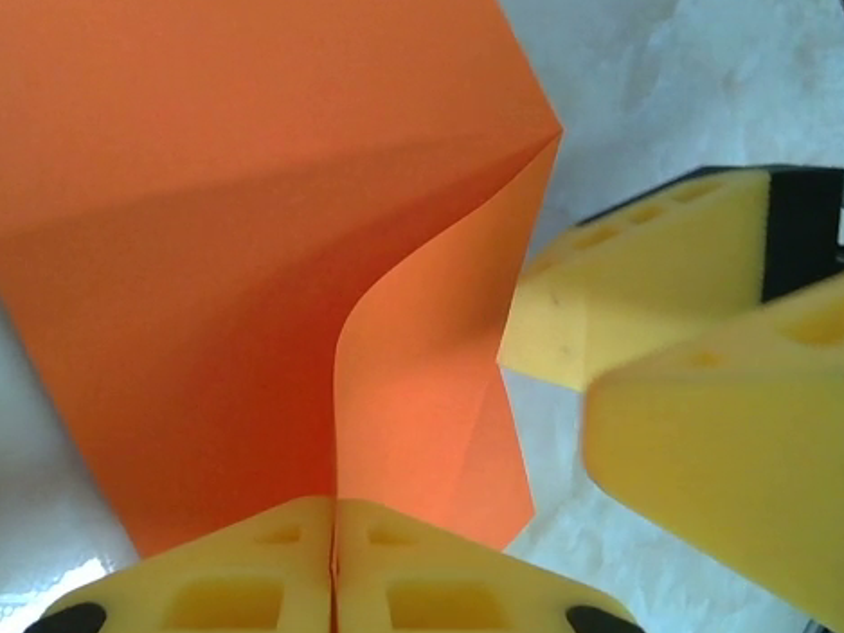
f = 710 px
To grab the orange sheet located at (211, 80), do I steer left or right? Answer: left
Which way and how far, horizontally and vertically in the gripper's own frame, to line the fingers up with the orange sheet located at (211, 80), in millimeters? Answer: left 22; up 49
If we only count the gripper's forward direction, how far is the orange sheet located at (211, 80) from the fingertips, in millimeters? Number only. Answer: 54
